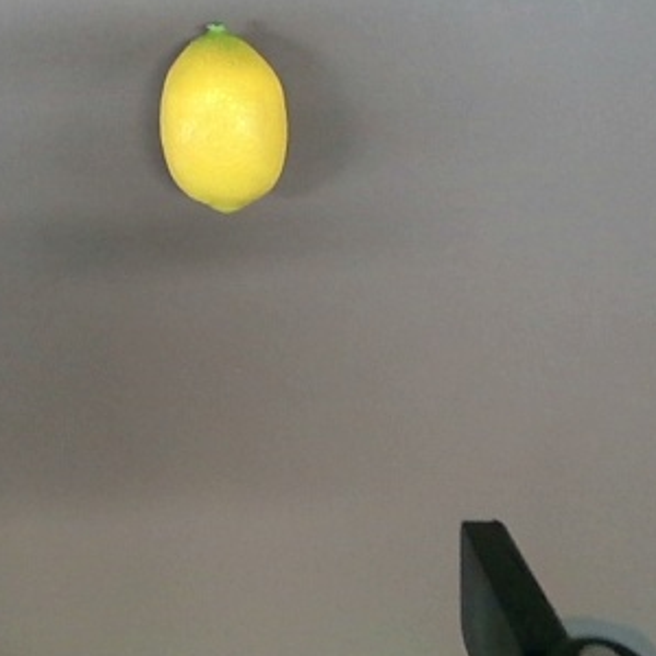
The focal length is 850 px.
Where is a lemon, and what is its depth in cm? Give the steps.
Location: (224, 123)
Endpoints: (223, 25), (223, 211)
Size in pixels = 211 - 25 = 186 px
Physical size ≈ 9.1 cm
Depth = focal length · physical size / size in pixels = 850 · 9.1 / 186 = 41.6 cm
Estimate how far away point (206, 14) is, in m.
0.431
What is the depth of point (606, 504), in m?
0.509
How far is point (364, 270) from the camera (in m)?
0.471
